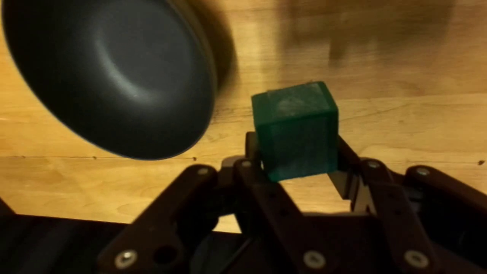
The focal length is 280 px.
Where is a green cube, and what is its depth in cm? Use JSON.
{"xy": [298, 133], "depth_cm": 13.4}
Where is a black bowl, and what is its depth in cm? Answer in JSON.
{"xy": [129, 91], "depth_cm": 28.7}
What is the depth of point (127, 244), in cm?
8.0
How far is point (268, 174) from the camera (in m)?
0.146
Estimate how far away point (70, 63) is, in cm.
25.9
